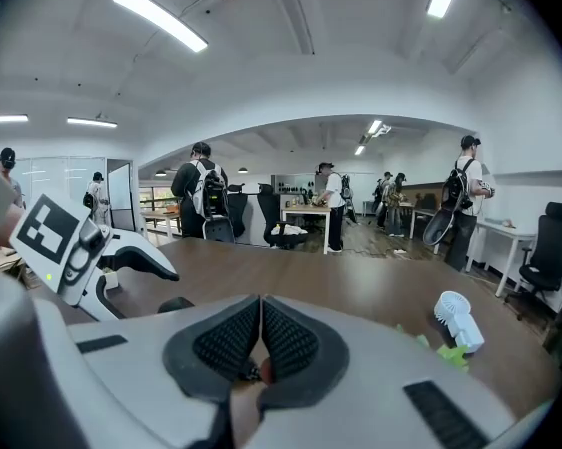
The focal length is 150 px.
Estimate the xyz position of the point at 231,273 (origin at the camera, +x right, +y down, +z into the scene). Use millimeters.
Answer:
(-140, 142, 407)

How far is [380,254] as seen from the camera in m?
2.444

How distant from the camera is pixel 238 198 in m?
2.326

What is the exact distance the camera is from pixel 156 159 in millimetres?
3169

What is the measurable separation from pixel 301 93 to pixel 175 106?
3.098 meters

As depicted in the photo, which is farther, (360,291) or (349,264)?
(349,264)

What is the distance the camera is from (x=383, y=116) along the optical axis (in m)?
1.690

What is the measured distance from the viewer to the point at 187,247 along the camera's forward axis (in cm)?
59.3

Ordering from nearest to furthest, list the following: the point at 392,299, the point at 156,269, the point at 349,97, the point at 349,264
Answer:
1. the point at 156,269
2. the point at 392,299
3. the point at 349,264
4. the point at 349,97

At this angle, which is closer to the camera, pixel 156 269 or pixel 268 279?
pixel 156 269

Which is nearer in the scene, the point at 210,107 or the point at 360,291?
the point at 360,291

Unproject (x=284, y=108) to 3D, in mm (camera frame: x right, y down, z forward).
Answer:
(95, -1815, 2022)

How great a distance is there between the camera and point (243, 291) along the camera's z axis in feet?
1.078

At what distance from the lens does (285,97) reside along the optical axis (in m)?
1.973

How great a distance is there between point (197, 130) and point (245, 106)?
120.0 centimetres

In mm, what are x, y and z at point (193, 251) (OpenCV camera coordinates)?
(-358, 114, 555)

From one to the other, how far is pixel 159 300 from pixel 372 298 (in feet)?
1.559

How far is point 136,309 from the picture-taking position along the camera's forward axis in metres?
0.206

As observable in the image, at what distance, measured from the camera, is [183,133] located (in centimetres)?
268.0

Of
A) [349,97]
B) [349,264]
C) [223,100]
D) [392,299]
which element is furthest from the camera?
[223,100]

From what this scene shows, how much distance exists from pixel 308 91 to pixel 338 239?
2.432 meters

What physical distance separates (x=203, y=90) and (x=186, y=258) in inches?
145.74

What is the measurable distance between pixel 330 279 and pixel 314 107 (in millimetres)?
2443
